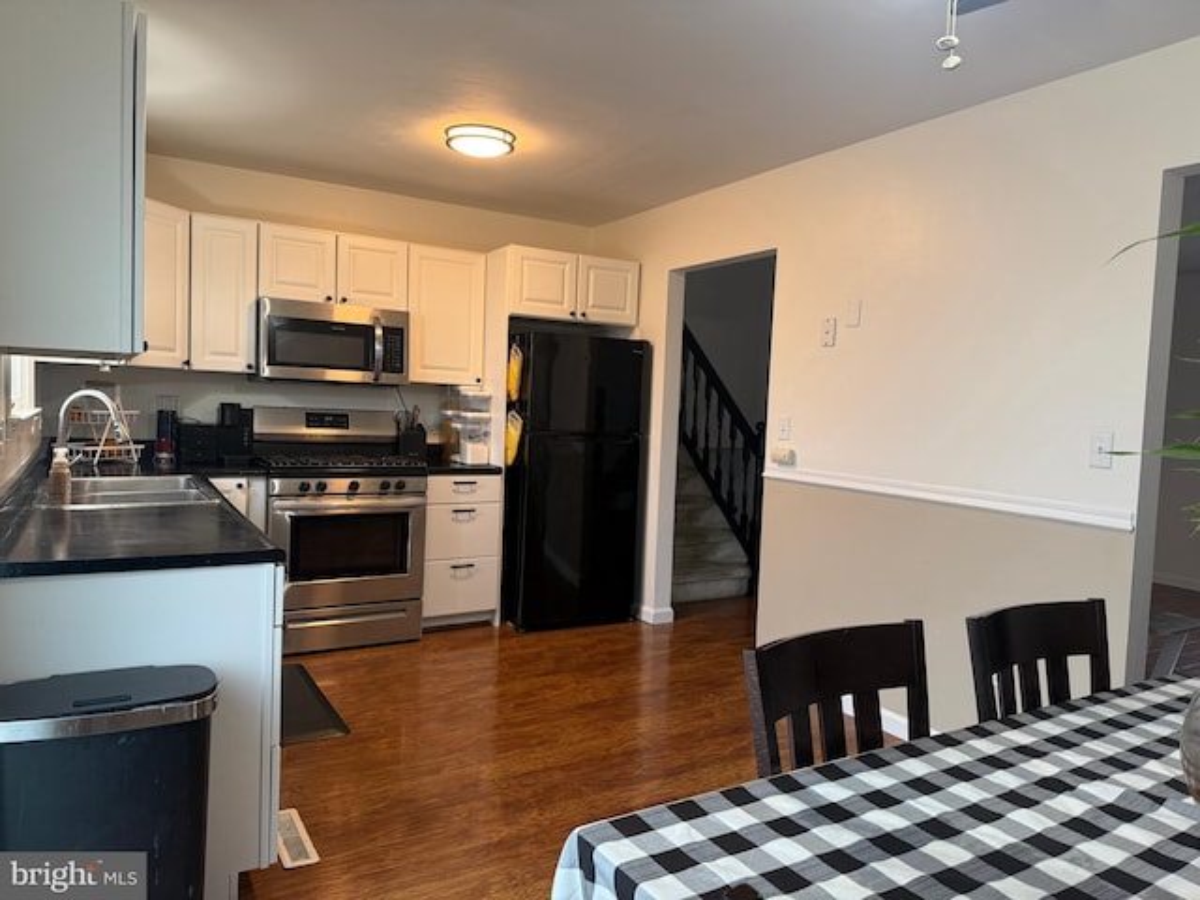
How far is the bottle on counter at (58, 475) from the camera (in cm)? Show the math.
Opposite edges: (61, 446), (59, 504)
True size ≈ 19.3 cm
Size in pixels = √((61 - 59)² + (504 - 446)²) = 58 px
Focal length ≈ 810 px
Distance from the camera = focal length · true size / size in pixels = 810 · 19.3 / 58 = 269.5 cm
